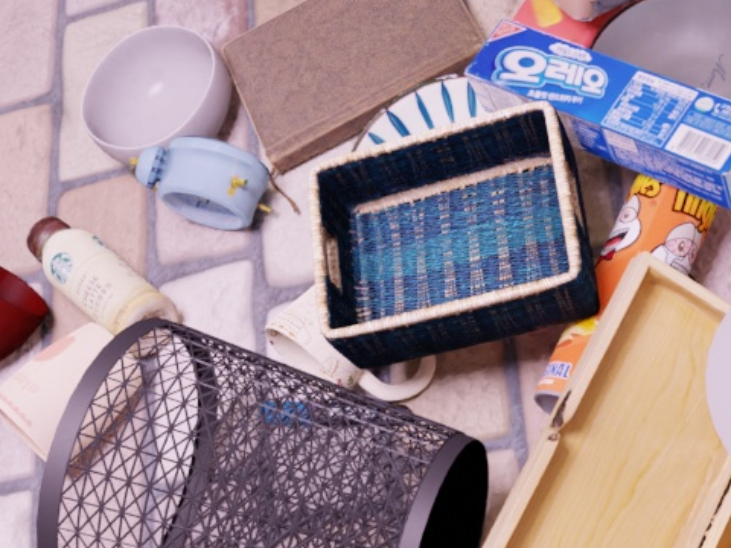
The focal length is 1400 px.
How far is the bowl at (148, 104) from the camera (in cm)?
123.8
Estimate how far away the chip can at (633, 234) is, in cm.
99.5
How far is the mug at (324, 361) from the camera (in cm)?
107.0
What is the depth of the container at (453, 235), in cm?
98.5
